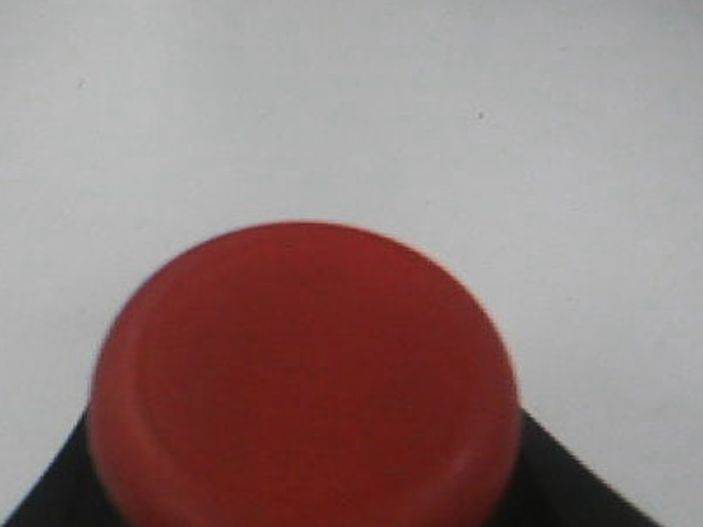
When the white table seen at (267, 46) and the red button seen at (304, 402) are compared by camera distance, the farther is the white table.
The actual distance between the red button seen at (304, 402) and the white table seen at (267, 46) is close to 0.181 metres.
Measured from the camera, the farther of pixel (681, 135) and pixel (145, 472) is pixel (681, 135).
